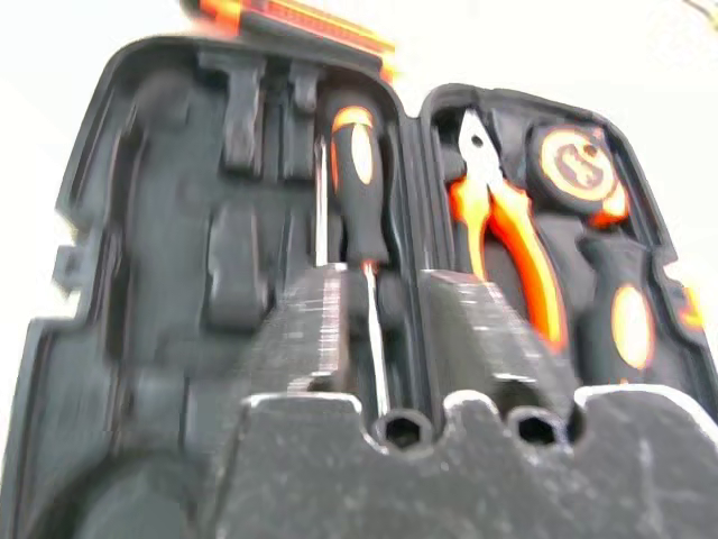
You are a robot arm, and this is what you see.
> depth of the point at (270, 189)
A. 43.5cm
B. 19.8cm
B
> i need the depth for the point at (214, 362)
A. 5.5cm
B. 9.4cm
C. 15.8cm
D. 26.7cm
C
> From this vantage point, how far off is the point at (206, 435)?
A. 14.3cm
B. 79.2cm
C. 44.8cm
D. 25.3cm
A
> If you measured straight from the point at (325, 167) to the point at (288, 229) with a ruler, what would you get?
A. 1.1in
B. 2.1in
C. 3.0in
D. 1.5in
D
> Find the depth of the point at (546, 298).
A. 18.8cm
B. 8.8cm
A
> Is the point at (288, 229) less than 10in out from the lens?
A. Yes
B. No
A
